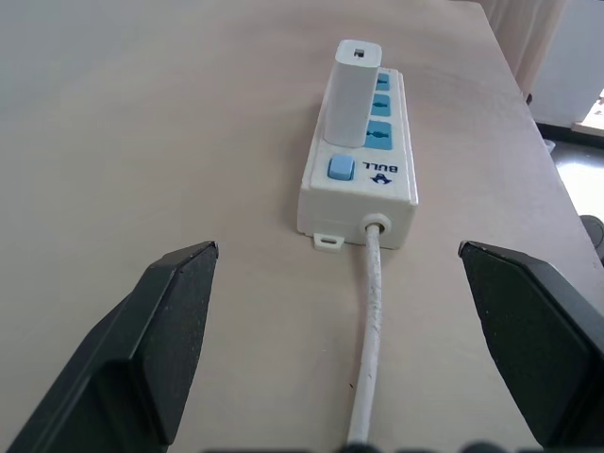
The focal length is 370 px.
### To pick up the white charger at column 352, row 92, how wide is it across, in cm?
2.3 cm

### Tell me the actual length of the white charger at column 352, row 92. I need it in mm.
53 mm

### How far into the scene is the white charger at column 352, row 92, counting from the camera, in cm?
17.5 cm

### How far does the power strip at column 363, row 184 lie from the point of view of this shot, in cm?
17.8 cm

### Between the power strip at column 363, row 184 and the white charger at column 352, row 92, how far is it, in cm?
4.4 cm

